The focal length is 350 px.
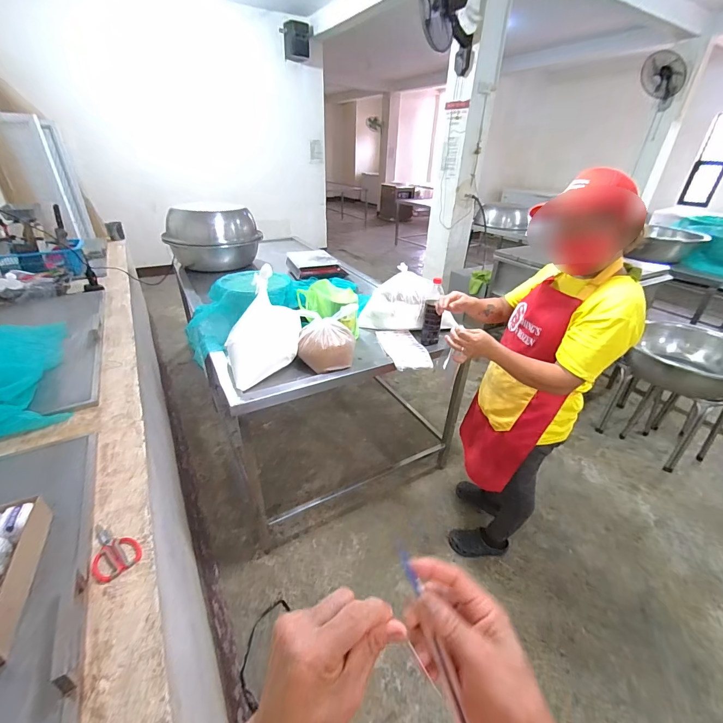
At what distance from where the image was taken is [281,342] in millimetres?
1228

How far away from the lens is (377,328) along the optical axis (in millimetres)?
1577

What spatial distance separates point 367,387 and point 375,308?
3.500ft

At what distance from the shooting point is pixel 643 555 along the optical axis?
1556 millimetres

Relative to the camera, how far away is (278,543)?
150.4 cm

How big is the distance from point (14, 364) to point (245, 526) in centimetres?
101.1

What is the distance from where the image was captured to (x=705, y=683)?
1.18m

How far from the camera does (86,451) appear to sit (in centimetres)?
91.4

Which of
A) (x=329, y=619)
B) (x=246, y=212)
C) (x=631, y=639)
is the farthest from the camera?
(x=246, y=212)

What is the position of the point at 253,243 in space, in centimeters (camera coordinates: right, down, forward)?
(-69.9, -76.6, 226.6)

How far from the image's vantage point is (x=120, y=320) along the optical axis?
1598 mm

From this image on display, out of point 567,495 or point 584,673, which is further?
point 567,495

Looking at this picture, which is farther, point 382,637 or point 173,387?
point 173,387

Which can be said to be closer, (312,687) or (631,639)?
(312,687)

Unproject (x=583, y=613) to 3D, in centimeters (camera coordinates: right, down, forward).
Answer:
(86.4, 98.1, 136.2)

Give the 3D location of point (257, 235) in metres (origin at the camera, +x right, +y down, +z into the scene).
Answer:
(-0.682, -0.820, 2.280)

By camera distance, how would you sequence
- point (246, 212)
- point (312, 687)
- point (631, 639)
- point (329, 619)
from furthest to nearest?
1. point (246, 212)
2. point (631, 639)
3. point (329, 619)
4. point (312, 687)

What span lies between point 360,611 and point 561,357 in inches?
34.91

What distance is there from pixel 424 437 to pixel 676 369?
1326 mm

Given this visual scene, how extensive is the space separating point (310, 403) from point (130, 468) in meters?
1.47

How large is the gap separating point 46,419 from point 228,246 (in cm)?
149.6

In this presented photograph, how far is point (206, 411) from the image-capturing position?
215.1 centimetres

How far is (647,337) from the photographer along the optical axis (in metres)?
2.08
